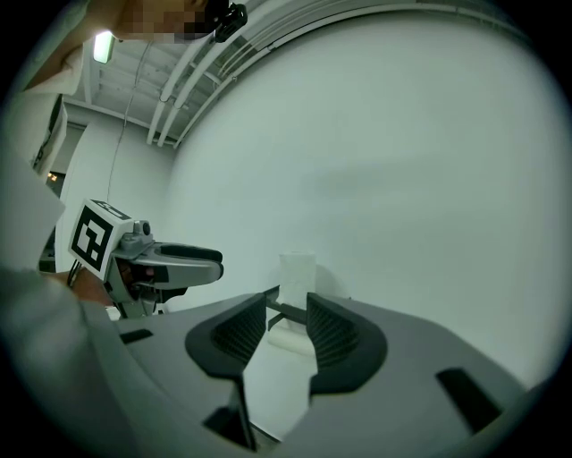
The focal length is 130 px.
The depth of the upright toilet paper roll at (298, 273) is 0.229 m.
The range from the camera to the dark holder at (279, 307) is 0.224 m.
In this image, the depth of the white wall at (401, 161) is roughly 0.209 m.
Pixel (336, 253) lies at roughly 0.270 m from the camera.
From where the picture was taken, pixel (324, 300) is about 0.086 m away.
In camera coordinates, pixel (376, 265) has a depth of 0.224 m.
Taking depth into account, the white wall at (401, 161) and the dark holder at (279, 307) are 0.374 m apart.
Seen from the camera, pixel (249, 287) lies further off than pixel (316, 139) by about 0.075 m.
